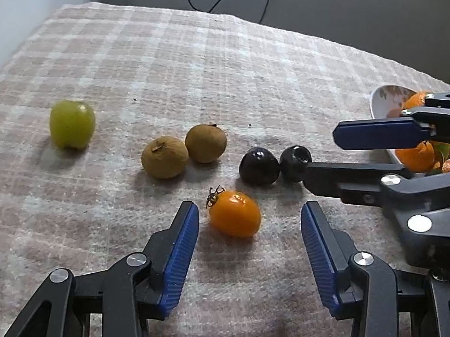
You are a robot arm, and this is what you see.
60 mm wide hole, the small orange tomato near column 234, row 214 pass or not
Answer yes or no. yes
